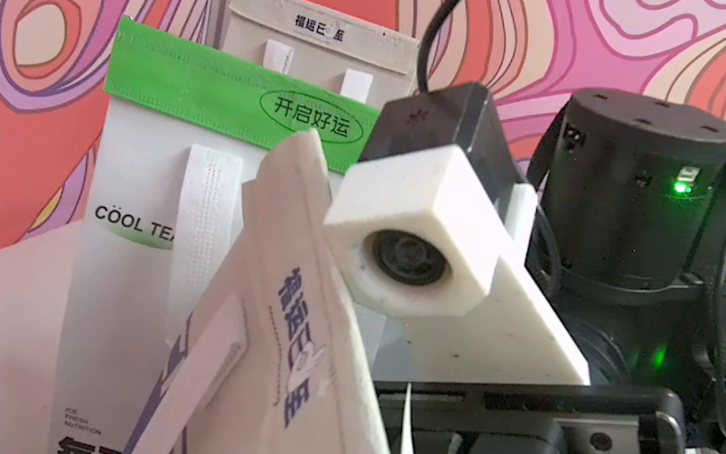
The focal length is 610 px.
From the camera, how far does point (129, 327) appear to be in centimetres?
31.4

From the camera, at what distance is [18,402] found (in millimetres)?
435

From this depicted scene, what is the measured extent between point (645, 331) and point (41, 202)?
0.615 metres

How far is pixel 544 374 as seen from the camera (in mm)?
170

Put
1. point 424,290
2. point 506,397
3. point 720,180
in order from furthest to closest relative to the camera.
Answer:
point 720,180
point 506,397
point 424,290

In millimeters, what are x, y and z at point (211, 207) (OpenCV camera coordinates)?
(-71, -7, 294)

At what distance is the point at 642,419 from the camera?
15.1cm

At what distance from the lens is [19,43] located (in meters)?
0.576

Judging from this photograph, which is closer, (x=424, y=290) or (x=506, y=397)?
(x=424, y=290)

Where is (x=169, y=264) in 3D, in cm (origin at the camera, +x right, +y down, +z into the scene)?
(-9.7, 1.9, 30.9)

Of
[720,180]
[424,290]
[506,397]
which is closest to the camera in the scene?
[424,290]

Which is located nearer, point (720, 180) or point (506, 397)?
point (506, 397)

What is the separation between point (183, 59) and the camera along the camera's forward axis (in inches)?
11.90

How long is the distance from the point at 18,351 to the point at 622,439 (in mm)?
472

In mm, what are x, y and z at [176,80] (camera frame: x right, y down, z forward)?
(-88, -63, 303)

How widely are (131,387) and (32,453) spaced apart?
0.456 ft

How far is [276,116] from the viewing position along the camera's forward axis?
11.99 inches

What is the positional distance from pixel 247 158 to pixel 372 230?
18.5 centimetres

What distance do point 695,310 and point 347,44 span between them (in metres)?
0.455

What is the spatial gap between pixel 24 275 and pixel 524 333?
540 millimetres

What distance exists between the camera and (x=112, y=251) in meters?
0.310

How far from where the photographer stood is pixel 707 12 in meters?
0.634
